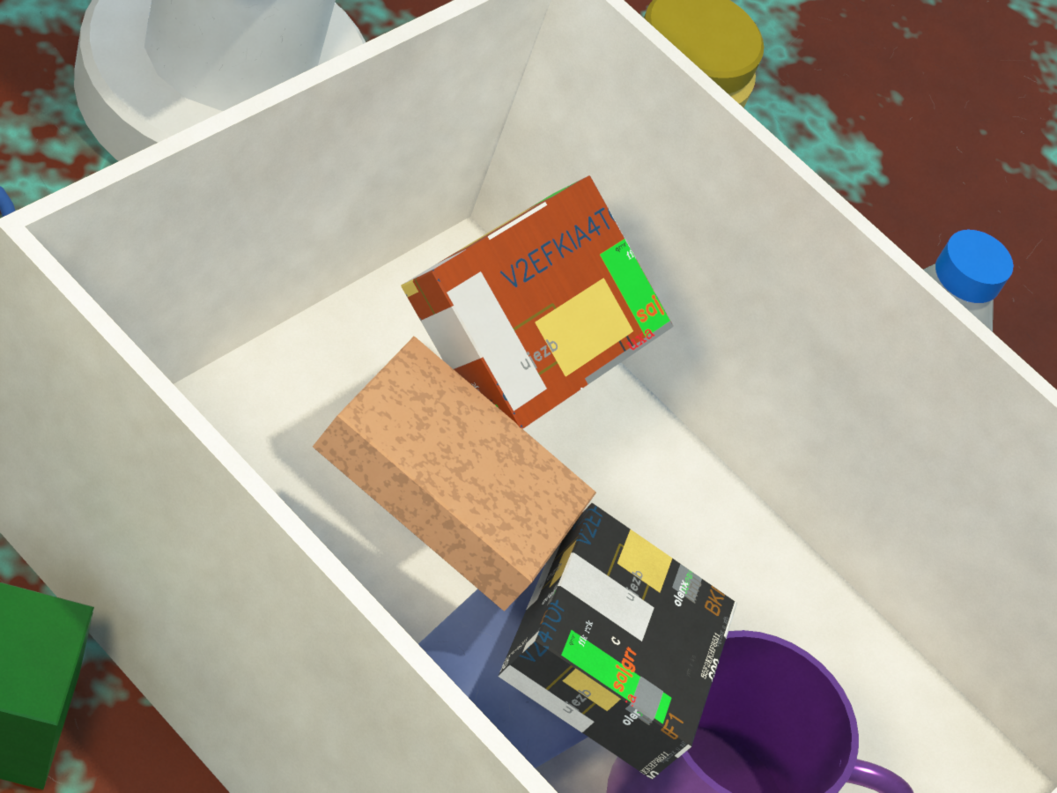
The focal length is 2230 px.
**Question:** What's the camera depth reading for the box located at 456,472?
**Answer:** 82.9 centimeters

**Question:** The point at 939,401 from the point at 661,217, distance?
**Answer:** 15.4 centimeters

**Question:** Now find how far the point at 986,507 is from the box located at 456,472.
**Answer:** 24.1 centimeters

